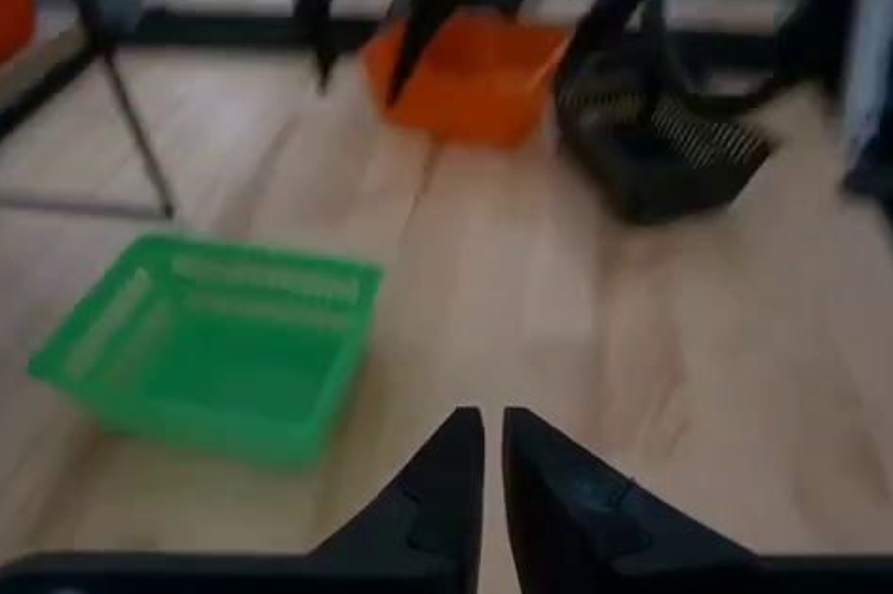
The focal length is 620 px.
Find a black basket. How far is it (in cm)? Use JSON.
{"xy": [614, 107], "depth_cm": 51.2}
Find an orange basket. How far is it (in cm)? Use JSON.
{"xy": [474, 93], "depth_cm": 48.9}
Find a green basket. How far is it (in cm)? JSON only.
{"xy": [204, 350], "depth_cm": 38.2}
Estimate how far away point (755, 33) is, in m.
0.612
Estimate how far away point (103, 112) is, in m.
0.589
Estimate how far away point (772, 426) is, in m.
0.334
